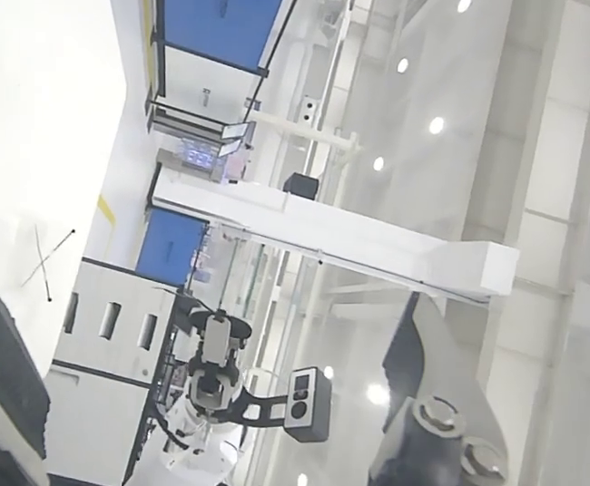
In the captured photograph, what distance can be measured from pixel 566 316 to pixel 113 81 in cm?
312.6

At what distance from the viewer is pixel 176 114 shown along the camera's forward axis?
387.7cm

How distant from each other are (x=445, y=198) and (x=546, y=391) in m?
1.478

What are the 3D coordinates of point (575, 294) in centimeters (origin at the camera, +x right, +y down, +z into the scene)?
(165.9, 31.3, 291.3)

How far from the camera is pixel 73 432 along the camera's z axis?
1.079 meters

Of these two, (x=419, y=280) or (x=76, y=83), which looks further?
(x=419, y=280)

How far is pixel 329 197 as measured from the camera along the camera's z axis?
495.2 centimetres

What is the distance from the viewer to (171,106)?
3853mm

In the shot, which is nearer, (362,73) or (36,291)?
(36,291)

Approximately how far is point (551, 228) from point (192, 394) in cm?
317.2

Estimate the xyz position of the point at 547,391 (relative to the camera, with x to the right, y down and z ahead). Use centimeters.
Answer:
(154.3, 92.1, 291.6)

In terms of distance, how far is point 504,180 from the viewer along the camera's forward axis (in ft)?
11.382

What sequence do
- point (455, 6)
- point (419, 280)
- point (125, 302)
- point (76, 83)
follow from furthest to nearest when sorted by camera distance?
1. point (455, 6)
2. point (419, 280)
3. point (125, 302)
4. point (76, 83)

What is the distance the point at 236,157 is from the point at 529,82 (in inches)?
92.31

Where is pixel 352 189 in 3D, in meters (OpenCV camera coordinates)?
(0.587, -0.553, 4.774)

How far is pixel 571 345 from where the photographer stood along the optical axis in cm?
280.3

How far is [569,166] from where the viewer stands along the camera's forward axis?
3.137 metres

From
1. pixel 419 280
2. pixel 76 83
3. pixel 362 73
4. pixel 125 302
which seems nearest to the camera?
pixel 76 83

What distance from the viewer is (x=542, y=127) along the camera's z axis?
311.9cm

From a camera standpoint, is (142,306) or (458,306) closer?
(142,306)

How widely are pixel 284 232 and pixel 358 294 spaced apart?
52.70 inches

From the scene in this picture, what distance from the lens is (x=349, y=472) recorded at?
3654 millimetres

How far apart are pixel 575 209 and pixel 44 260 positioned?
3312 millimetres
